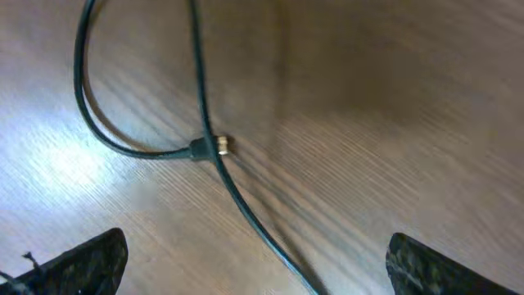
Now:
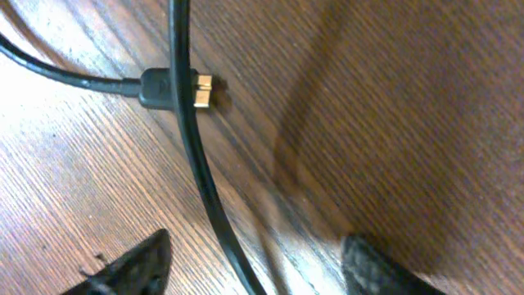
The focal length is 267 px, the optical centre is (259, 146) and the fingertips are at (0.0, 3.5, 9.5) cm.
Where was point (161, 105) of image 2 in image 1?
[202, 157]
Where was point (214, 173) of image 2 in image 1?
[239, 189]
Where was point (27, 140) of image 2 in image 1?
[128, 196]
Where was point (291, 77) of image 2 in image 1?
[266, 126]
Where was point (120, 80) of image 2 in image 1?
[177, 150]
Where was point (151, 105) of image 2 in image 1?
[196, 159]
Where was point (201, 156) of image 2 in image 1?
[229, 179]
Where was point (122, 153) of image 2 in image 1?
[185, 191]
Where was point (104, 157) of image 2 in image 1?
[175, 196]
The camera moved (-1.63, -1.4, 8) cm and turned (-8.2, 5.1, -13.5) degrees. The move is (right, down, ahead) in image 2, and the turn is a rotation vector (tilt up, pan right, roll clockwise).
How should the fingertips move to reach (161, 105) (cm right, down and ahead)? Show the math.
Match in image 1: (202, 157)
Lens distortion: small
Corrected for the turn = (202, 157) rotated by (8.2, -5.1, 13.5) degrees = (180, 102)
Parallax in x = 180 - 161 = 19 px
Pixels from centre = 180 - 259 = -79 px
Depth = (focal length * move right - pixels from centre * move ahead) / parallax = (267 * (-1.63) - (-79) * 8) / 19 = (-435.21 - (-632)) / 19 = 196.79 / 19 = 10.4 cm
Right of the camera = (x - centre x) * depth / focal length = (161 - 259) * 10.4 / 267 = -3.8 cm
Down from the camera = (y - centre y) * depth / focal length = (105 - 146) * 10.4 / 267 = -1.6 cm
From the fingertips = (right, down, depth) - fingertips = (-3.8, -1.6, 10.4) - (0.0, 3.5, 9.5) = (-3.8, -5.1, 0.9) cm
Between the fingers? no
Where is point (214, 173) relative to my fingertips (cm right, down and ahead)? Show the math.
Match in image 1: (239, 189)
Lens distortion: small
Corrected for the turn = (239, 189) rotated by (8.2, -5.1, 13.5) degrees = (210, 142)
Parallax in y = 142 - 173 = -31 px
Pixels from centre = 142 - 146 = -4 px
Depth = (focal length * move down - pixels from centre * move ahead) / parallax = (267 * (-1.4) - (-4) * 8) / (-31) = (-373.8 - (-32)) / (-31) = -341.8 / (-31) = 11.0 cm
Right of the camera = (x - centre x) * depth / focal length = (214 - 259) * 11.0 / 267 = -1.9 cm
Down from the camera = (y - centre y) * depth / focal length = (173 - 146) * 11.0 / 267 = 1.1 cm
From the fingertips = (right, down, depth) - fingertips = (-1.9, 1.1, 11.0) - (0.0, 3.5, 9.5) = (-1.9, -2.4, 1.5) cm
Between the fingers? no
